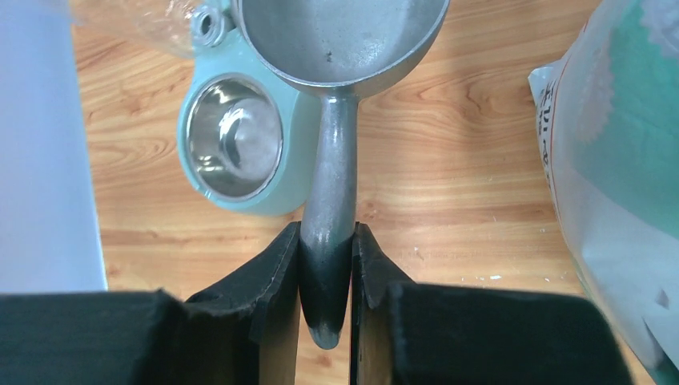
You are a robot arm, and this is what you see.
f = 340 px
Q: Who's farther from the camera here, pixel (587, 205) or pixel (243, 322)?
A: pixel (587, 205)
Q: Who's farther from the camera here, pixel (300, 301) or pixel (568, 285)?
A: pixel (568, 285)
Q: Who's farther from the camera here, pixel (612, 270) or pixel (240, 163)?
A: pixel (240, 163)
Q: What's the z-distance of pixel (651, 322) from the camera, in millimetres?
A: ~106 millimetres
